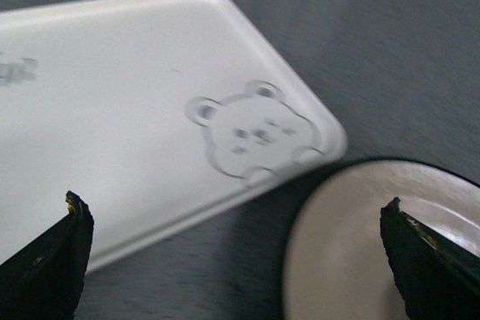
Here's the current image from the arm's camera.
Q: If the gripper were to line up with the plate seen at (x=342, y=299), would it shift left or right?
A: Right.
Q: Looking at the wrist feed, should the fingers be moved up or down to point at the plate seen at (x=342, y=299)?
A: Down.
Q: how far do the fingers have to go forward to get to the plate seen at (x=342, y=299)
Roughly is fine.
A: About 55 millimeters.
